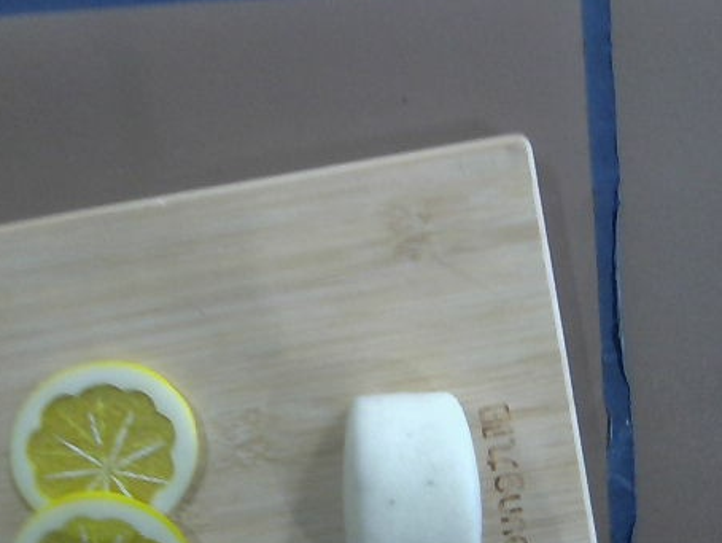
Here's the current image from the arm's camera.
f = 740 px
Query: Need the camera-distance difference: the point at (393,117) minus the bun at (411,497).
Result: 4.8 cm.
Query: Depth reading at the point at (498,382)?
Result: 24.1 cm.
Query: Please tell me the depth of the point at (617,48) as seen from the camera.
Result: 25.3 cm.
Query: Quick one: depth of the point at (636,397)?
Result: 26.0 cm.
Query: What's the distance from my viewpoint to the point at (334,274)?
Result: 23.7 cm.
Query: quick q: the point at (673,105) under 20 cm from the cam? Yes or no?
Result: No.
Query: What's the z-distance of the point at (670,19) from the camera?
Result: 25.3 cm.
